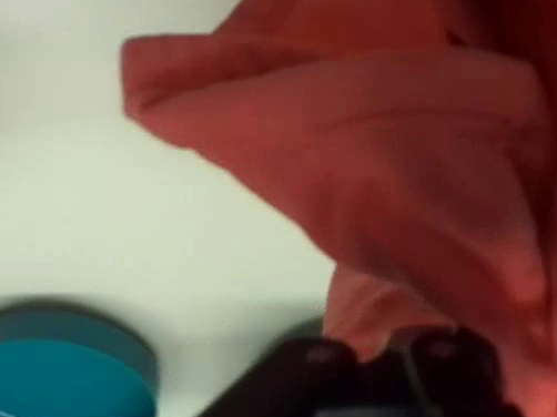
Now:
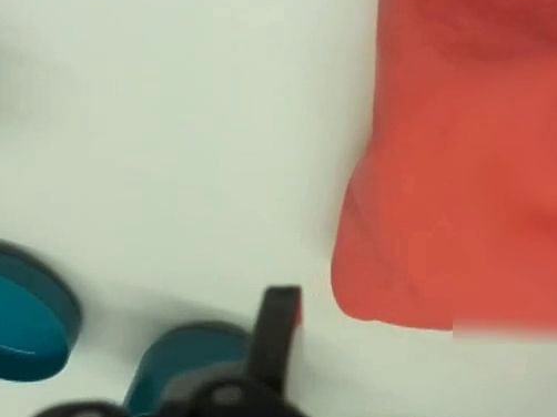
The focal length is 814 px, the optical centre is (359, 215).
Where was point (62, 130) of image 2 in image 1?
[80, 120]
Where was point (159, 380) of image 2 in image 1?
hidden
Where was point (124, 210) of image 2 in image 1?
[183, 206]
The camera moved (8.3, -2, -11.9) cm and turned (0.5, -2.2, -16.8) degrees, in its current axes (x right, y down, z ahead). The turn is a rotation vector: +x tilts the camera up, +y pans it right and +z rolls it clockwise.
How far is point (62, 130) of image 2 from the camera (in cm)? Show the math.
Match in image 1: (80, 120)
Lens distortion: small
Without the rotation = (80, 120) rotated by (-0.5, 2.2, 16.8) degrees = (152, 57)
Parallax in x = 152 − 62 = 90 px
Pixels from centre = 152 − 359 = -207 px
Depth = (focal length × move right − pixels from centre × move ahead) ÷ parallax = (814 × 8.3 − (-207) × (-11.9)) ÷ 90 = (6756.2 − 2463.3) ÷ 90 = 4292.9 ÷ 90 = 47.7 cm
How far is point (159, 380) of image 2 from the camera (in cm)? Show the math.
Match in image 1: hidden, so can't triangulate
Estimated depth ≈ 55.1 cm
